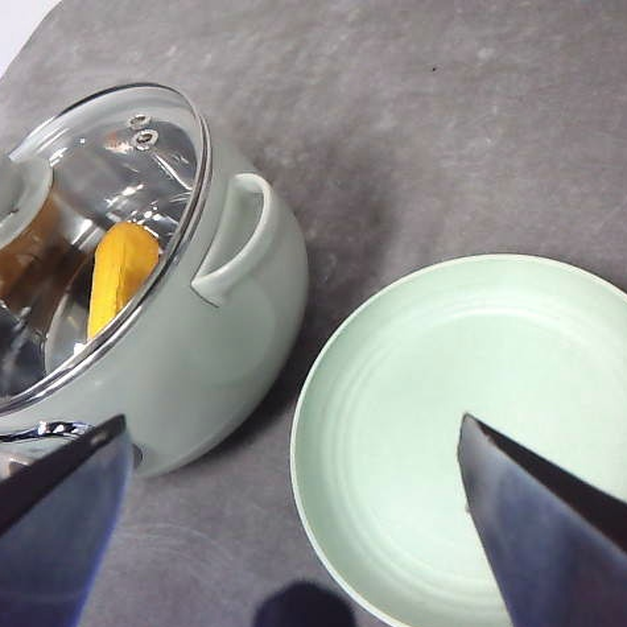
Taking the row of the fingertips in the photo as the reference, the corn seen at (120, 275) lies above it.
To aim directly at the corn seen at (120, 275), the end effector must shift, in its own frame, down.
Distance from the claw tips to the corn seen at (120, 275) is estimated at 0.300 meters.
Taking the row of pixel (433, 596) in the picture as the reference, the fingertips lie above it.
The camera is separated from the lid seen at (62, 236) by 0.446 meters.
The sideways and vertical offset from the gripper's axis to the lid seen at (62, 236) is 0.173 meters left and 0.035 meters down.
